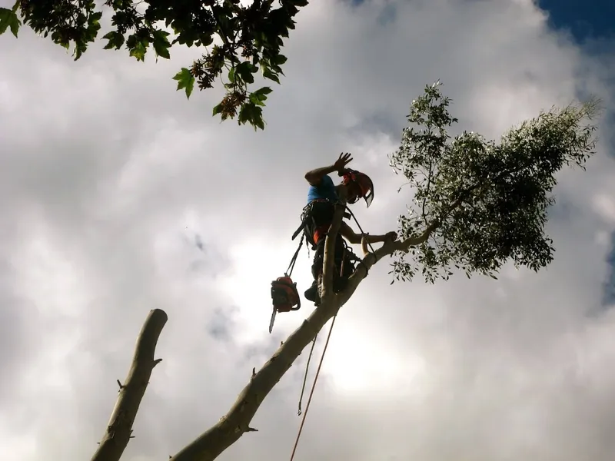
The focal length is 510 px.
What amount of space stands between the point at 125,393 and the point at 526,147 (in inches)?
379

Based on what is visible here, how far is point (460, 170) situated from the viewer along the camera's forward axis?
1051 centimetres

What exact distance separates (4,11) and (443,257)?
28.1 ft

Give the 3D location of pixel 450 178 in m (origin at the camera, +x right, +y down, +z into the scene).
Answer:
(2.93, -1.07, 10.56)

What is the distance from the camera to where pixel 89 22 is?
13.8ft

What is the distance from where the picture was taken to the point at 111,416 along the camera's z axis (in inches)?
139

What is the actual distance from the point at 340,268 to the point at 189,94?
2.74 meters

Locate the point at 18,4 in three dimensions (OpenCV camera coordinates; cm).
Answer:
(-212, -165, 376)

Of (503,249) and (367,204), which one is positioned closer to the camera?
(367,204)

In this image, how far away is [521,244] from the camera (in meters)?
10.4

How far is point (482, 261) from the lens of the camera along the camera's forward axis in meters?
10.3

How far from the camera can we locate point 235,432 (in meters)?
3.59

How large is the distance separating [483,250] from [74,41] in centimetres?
834

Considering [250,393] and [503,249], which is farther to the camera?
[503,249]

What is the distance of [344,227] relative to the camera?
7180 mm

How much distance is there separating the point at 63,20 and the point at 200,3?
1.22 m

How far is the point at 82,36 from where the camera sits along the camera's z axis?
164 inches

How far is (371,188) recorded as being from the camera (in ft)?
21.6

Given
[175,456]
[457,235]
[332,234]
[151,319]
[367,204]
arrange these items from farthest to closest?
[457,235]
[367,204]
[332,234]
[151,319]
[175,456]

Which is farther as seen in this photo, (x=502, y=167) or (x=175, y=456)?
(x=502, y=167)

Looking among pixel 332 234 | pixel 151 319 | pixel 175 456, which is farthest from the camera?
pixel 332 234

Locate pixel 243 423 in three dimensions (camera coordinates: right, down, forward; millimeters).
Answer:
(-458, 1379, 3664)

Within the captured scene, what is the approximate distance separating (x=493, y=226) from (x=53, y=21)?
8485mm
